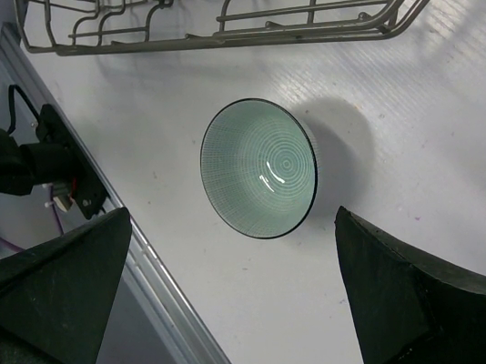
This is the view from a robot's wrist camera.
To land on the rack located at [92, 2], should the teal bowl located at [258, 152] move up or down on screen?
up
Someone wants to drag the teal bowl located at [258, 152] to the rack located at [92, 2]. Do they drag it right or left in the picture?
left
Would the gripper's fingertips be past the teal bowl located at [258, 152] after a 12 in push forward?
yes
